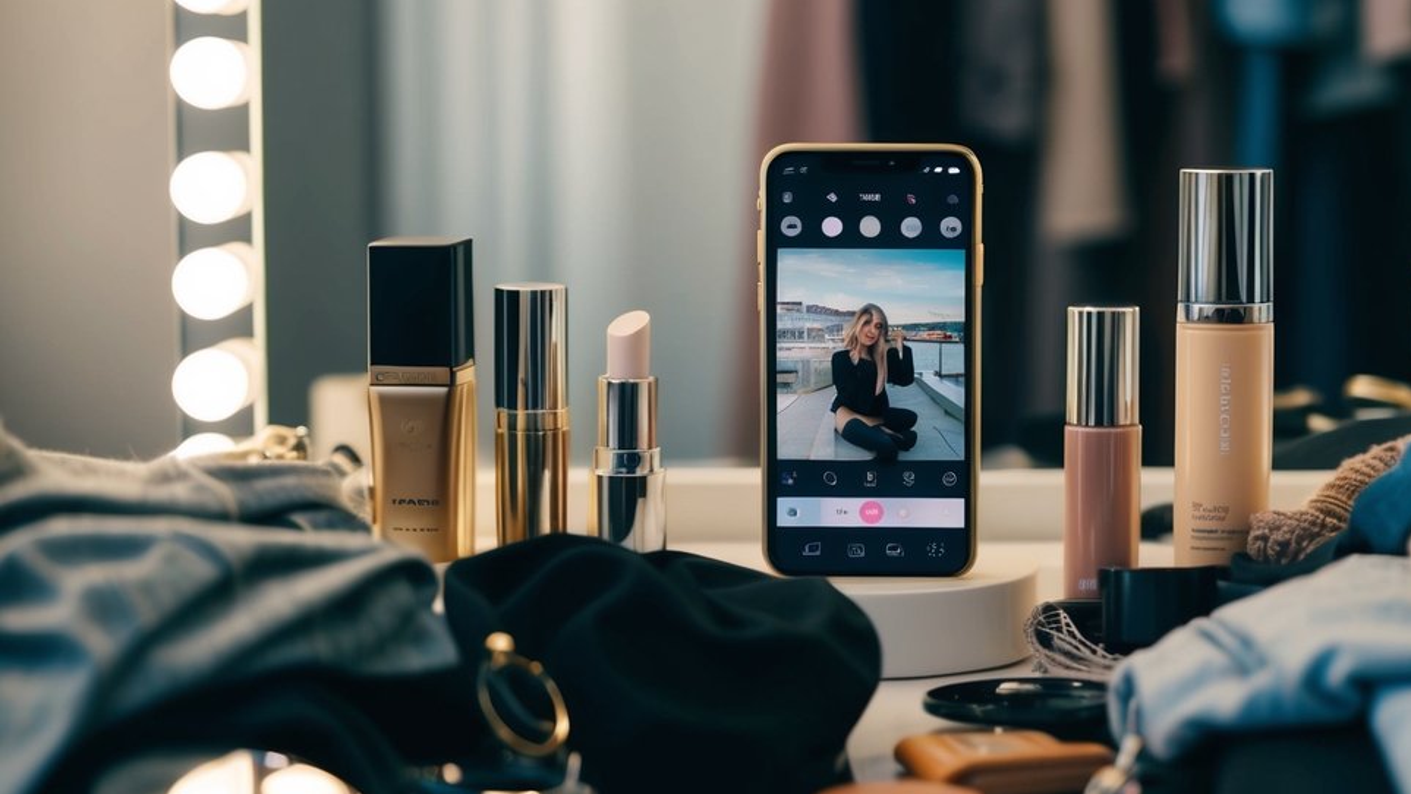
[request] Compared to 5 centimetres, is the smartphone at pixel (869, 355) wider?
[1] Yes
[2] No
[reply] 1
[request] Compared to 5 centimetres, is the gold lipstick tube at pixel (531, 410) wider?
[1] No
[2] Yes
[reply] 1
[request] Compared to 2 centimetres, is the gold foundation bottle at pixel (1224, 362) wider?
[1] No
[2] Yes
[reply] 2
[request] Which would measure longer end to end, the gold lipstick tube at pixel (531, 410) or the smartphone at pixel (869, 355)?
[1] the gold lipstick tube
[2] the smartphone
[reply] 2
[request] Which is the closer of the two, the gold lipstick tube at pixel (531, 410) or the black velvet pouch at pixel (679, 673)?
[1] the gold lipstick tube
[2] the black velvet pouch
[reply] 2
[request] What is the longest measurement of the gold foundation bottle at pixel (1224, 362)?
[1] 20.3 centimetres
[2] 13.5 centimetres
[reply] 2
